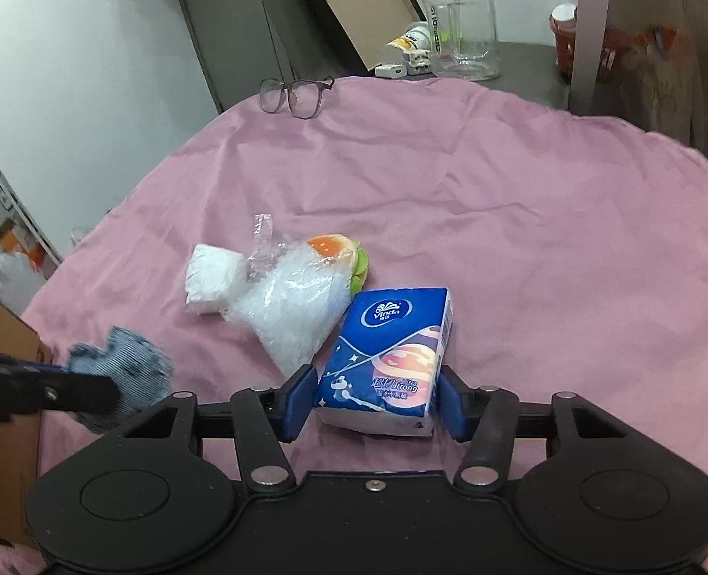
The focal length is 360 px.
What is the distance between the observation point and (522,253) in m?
0.208

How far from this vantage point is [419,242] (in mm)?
235

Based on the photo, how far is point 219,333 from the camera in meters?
0.224

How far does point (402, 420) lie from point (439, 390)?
0.017m

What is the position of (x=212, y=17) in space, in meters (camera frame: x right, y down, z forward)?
(-0.569, -1.036, 1.012)

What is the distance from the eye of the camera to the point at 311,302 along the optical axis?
0.584ft

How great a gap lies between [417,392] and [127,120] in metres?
1.474

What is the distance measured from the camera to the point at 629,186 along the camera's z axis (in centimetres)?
21.4

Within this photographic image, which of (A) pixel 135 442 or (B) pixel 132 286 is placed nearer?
(A) pixel 135 442

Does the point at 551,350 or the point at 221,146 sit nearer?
the point at 551,350

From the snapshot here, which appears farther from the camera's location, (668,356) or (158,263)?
(158,263)

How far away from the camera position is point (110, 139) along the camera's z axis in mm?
1043

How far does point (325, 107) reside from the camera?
0.397m

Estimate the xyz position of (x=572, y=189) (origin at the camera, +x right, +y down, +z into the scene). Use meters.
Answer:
(0.167, -0.076, 0.231)

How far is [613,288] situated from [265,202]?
27.5 cm

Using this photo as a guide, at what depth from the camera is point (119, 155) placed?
1100mm

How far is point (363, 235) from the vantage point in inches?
9.82

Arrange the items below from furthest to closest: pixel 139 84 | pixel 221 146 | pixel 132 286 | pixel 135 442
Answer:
pixel 139 84, pixel 221 146, pixel 132 286, pixel 135 442

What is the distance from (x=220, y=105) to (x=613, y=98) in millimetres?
1507

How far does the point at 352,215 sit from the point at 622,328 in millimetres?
199

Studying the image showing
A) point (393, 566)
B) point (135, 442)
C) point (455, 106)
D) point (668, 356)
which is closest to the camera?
point (393, 566)

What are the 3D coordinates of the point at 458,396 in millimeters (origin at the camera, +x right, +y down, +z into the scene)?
(31, 33, 101)

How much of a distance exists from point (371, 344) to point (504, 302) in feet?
0.295
